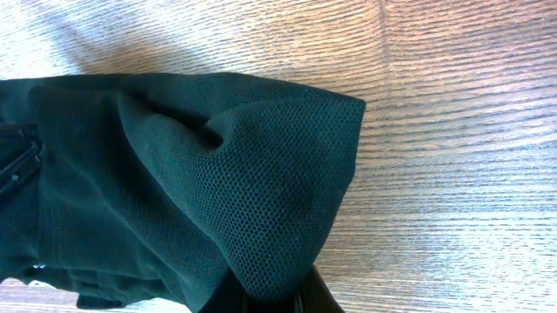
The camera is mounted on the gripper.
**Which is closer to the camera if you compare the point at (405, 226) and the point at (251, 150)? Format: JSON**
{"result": "point at (251, 150)"}

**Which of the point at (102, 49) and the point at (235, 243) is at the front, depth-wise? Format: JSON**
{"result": "point at (235, 243)"}

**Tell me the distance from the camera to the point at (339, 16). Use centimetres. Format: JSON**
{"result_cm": 13.2}

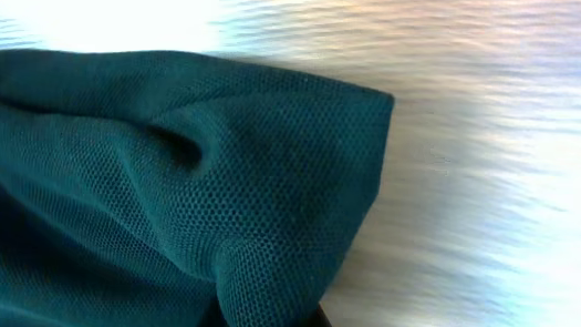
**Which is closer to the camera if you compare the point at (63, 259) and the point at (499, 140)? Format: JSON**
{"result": "point at (499, 140)"}

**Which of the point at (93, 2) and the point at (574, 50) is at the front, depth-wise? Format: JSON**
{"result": "point at (574, 50)"}

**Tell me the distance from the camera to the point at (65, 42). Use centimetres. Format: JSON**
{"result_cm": 10.9}

